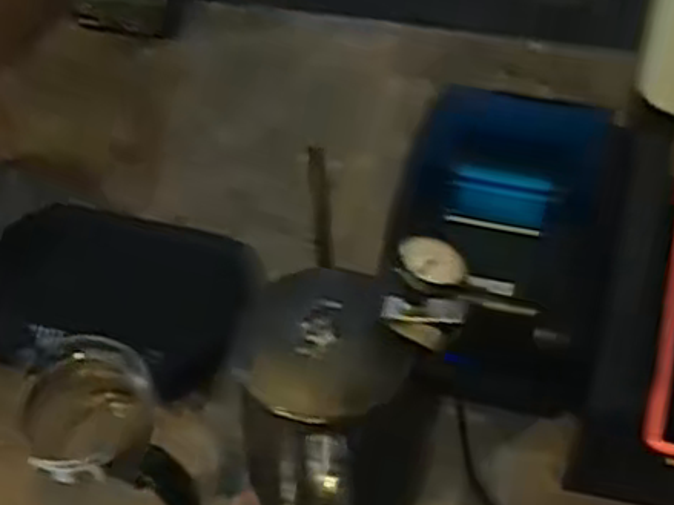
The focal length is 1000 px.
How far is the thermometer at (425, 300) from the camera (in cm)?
47.6
